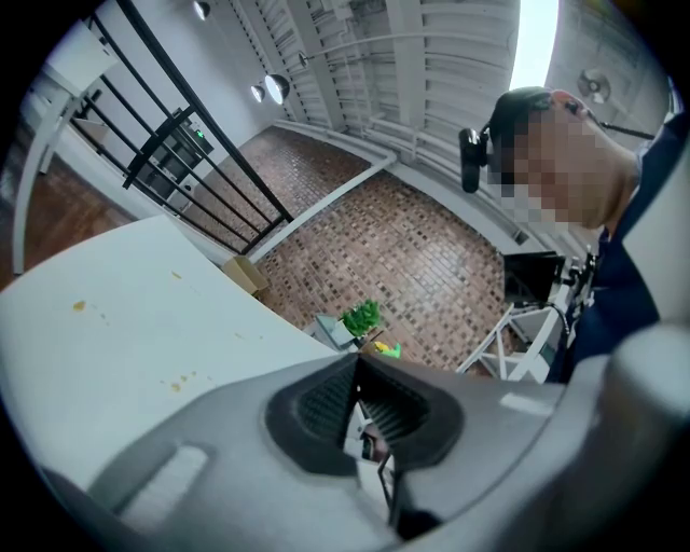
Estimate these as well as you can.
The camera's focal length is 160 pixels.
How much farther off is pixel x=244, y=261 than pixel x=488, y=262?
(a) 0.11 m
(b) 0.16 m
(c) 0.25 m
(d) 0.39 m
(c)
Pixel x=470, y=248 further away than pixel x=254, y=217?
(a) Yes
(b) No
(b)
Tell me the distance between the camera and pixel x=422, y=216.
(a) 1.56 m
(b) 2.26 m
(a)
Is it more than 0.7 m from the camera to pixel x=385, y=161?
(a) No
(b) Yes
(b)
